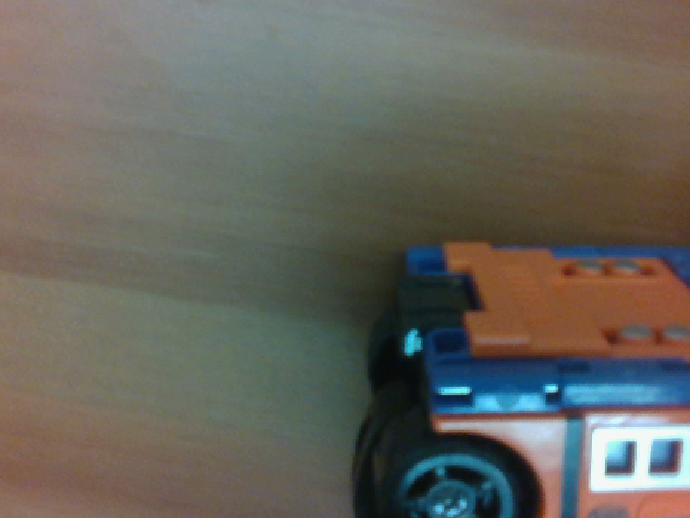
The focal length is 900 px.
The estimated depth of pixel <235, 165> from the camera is 17 centimeters.
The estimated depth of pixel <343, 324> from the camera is 18 centimeters.
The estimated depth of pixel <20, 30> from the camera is 17 centimeters.
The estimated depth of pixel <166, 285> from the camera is 18 centimeters.
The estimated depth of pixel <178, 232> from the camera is 18 centimeters.
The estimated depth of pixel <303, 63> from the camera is 17 centimeters.
